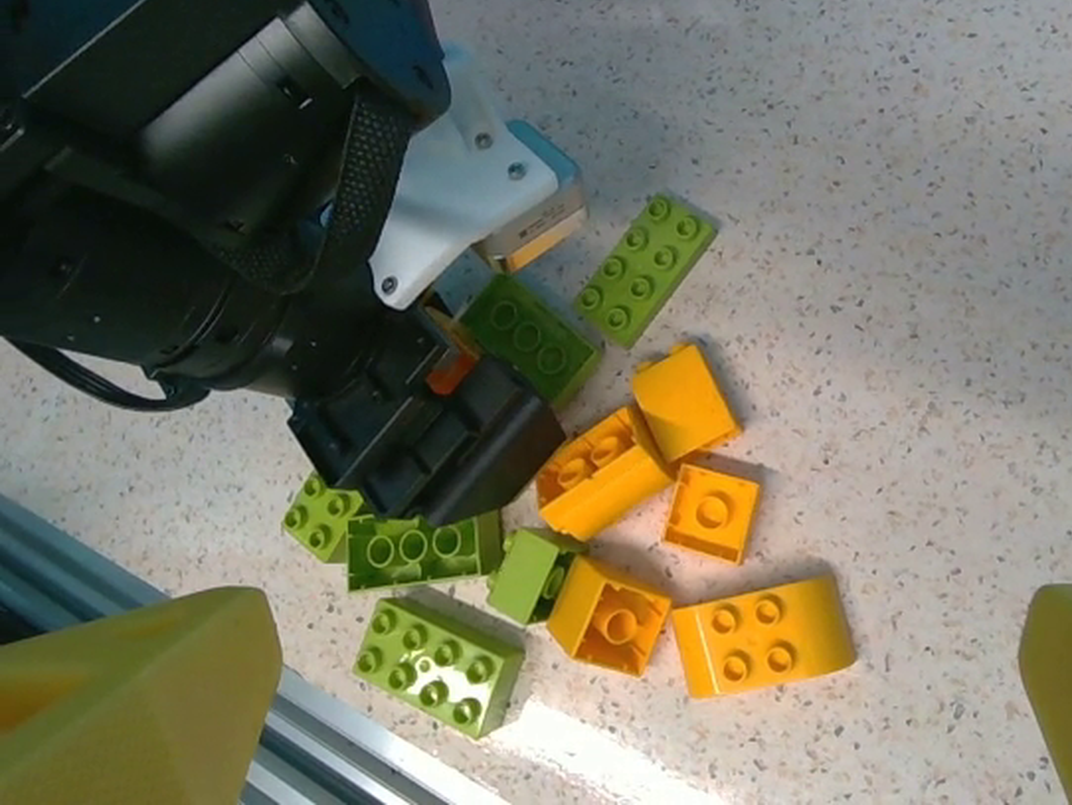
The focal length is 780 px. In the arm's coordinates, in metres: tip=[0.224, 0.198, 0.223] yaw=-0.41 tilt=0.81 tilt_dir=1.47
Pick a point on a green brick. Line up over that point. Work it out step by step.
Green brick: at (455, 671)
Going straight down, the gripper lands at: (816, 591)
Gap right in the image ≈ -0.142 m
Gap up in the image ≈ -0.030 m
Image right, in the arm's axes = (cos(yaw), sin(yaw)) = (cos(-0.41), sin(-0.41)) = (0.917, -0.399)
Image up, in the arm's axes = (-sin(yaw), cos(yaw)) = (0.399, 0.917)
Move = gap right × image right + gap up × image up = -0.142 × (0.917, -0.399) + (-0.030) × (0.399, 0.917) = (-0.142, 0.029) m
Goal = tip + move = (0.224, 0.198) + (-0.142, 0.029) = (0.082, 0.227) m
Distance to move = √((-0.142)² + 0.029²) = 0.145 m
Lined up already (within 0.02 m)? 0.145 ≥ 0.02, so no
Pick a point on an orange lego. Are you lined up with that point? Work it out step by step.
Orange lego: at (780, 635)
Going straight down, the gripper lands at: (816, 591)
Gap right in the image ≈ -0.013 m
Gap up in the image ≈ -0.015 m
Image right, in the arm's axes = (cos(yaw), sin(yaw)) = (cos(-0.41), sin(-0.41)) = (0.917, -0.399)
Image up, in the arm's axes = (-sin(yaw), cos(yaw)) = (0.399, 0.917)
Move = gap right × image right + gap up × image up = -0.013 × (0.917, -0.399) + (-0.015) × (0.399, 0.917) = (-0.018, -0.009) m
Goal = tip + move = (0.224, 0.198) + (-0.018, -0.009) = (0.206, 0.189) m
Distance to move = √((-0.018)² + (-0.009)²) = 0.02012 m
Lined up (within 0.02 m)? 0.02012 ≥ 0.02, so no
